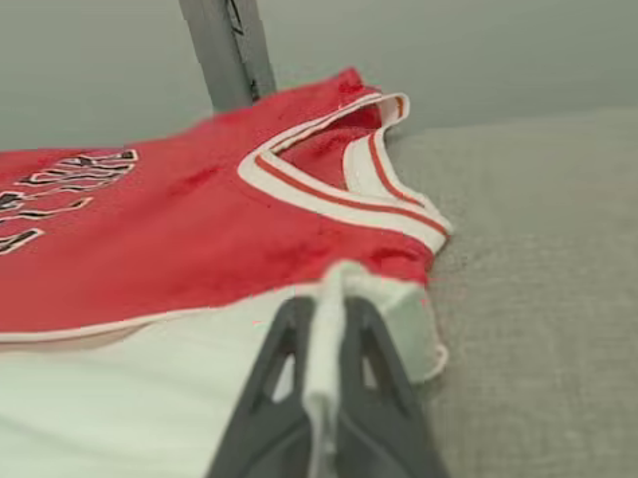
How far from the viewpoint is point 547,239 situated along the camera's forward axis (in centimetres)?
24.1

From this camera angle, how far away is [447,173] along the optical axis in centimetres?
29.1

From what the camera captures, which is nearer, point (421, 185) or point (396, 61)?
point (421, 185)

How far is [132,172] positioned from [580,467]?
22.6 centimetres

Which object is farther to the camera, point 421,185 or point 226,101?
point 226,101

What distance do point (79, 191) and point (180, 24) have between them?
329mm

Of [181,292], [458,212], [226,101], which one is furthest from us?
[226,101]

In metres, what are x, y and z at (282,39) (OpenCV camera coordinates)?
(-0.032, -0.173, 0.585)

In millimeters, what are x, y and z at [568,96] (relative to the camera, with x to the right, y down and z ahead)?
(219, -125, 581)

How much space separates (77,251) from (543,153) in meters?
0.200

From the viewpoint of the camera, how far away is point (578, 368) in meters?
0.190

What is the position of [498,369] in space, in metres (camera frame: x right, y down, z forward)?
(0.054, 0.039, 0.194)

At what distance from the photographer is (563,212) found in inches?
9.92

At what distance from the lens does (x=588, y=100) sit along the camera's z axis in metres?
0.582

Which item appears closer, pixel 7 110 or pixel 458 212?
pixel 458 212

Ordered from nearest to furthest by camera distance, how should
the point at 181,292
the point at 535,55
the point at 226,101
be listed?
the point at 181,292
the point at 535,55
the point at 226,101

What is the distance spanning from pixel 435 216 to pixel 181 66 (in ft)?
1.383

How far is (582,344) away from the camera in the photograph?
0.197 m

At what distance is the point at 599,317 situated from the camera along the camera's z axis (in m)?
0.205

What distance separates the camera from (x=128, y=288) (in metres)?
0.236

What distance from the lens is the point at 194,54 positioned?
60.1 cm

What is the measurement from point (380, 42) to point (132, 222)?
1.207ft

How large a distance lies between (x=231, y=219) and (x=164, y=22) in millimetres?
385
